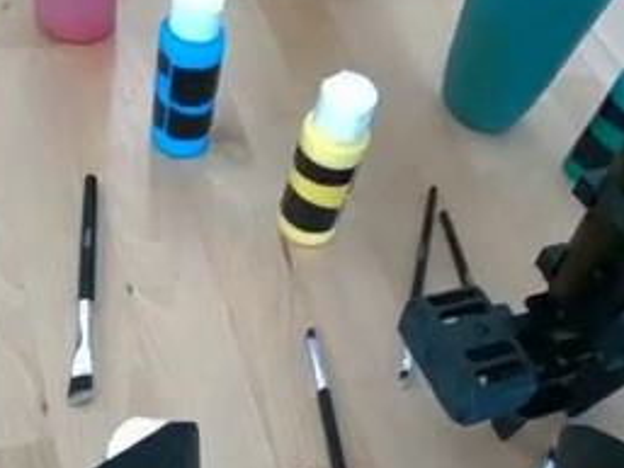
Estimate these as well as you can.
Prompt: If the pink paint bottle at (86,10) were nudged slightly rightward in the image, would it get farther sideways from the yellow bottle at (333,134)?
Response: no

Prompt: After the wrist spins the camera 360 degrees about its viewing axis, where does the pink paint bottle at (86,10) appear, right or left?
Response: left

